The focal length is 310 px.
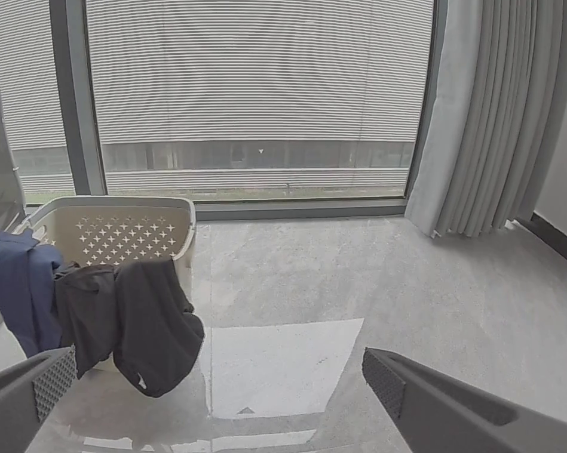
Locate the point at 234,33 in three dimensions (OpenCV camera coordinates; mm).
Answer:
(-156, -719, 1018)

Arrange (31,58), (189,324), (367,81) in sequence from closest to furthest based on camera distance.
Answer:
(189,324)
(31,58)
(367,81)

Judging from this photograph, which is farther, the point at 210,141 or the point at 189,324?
the point at 210,141

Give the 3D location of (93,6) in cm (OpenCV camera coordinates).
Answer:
(-66.2, -81.4, 82.5)

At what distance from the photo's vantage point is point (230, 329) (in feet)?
2.681

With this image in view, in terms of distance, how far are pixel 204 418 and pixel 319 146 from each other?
1.101m

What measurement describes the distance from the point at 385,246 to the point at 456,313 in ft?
1.269

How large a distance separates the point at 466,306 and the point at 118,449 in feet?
3.431

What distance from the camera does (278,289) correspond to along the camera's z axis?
38.66 inches

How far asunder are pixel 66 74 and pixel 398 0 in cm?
132.2

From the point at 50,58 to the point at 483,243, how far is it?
196.0cm

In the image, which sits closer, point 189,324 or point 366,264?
point 189,324

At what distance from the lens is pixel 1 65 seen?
0.803m

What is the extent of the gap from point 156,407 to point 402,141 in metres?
1.403

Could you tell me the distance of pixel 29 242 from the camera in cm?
43.5

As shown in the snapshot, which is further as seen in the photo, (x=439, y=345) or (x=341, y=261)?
(x=341, y=261)

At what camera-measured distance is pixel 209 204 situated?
1315 millimetres

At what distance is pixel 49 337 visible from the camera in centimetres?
46.0

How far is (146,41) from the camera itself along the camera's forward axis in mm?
949

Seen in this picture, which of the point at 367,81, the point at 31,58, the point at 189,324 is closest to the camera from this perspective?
the point at 189,324

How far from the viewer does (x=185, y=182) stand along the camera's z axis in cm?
127.4

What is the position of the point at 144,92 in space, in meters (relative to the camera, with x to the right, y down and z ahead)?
(-0.518, -0.519, 1.043)

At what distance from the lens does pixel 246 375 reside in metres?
0.701
